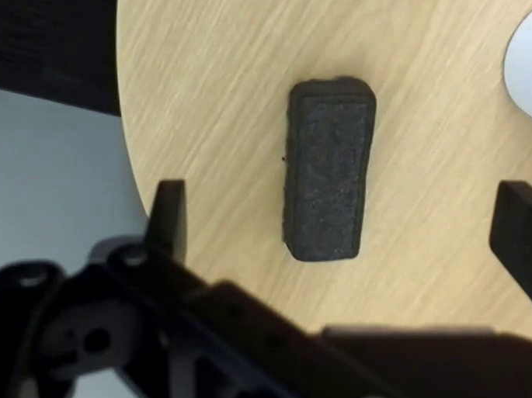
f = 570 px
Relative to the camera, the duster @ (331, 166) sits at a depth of 35 cm.
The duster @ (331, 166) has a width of 5 cm.
